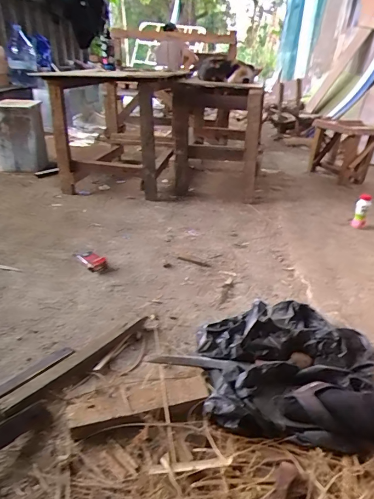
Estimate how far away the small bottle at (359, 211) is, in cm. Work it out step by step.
Edges: (366, 193), (355, 228)
Physical size ≈ 15.7 cm
Size in the image = √((366 - 355)² + (228 - 193)²) = 37 px
Focal length ≈ 350 px
Distance from the camera = focal length · physical size / size in the image = 350 · 15.7 / 37 = 148.5 cm
